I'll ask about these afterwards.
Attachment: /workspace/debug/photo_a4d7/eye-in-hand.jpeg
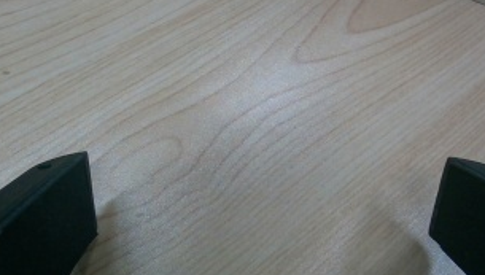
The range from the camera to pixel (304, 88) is 12.3 cm.
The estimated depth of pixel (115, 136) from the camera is 10.7 cm.
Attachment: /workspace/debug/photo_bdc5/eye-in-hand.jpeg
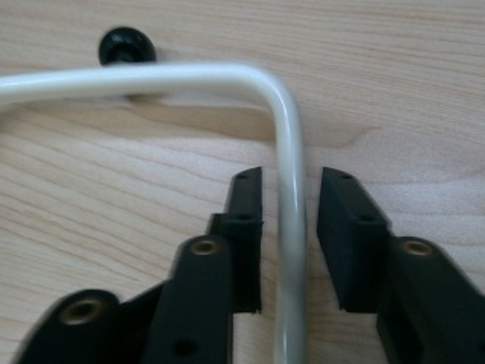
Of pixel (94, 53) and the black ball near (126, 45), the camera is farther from pixel (94, 53).
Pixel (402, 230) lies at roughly 12.0 cm from the camera.
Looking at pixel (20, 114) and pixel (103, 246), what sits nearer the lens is pixel (103, 246).
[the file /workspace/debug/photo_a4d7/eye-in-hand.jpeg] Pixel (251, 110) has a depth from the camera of 11.6 cm.
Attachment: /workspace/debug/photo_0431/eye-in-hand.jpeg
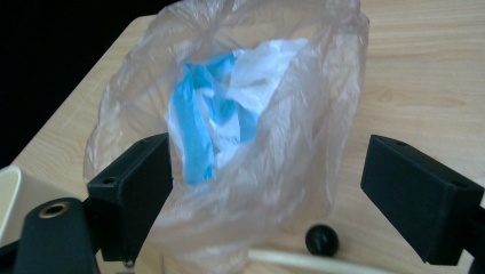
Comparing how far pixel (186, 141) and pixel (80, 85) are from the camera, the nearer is pixel (186, 141).
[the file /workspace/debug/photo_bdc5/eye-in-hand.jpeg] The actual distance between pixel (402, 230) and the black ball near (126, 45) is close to 13.1 cm.
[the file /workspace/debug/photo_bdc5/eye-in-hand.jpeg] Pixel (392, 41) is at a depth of 15.0 cm.
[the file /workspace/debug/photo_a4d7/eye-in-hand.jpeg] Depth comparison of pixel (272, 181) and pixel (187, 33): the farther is pixel (187, 33).
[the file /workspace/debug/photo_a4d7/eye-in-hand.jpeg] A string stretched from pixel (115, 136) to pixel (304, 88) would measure 6.6 cm.
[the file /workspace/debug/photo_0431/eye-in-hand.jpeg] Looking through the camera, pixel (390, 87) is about 24.4 cm away.
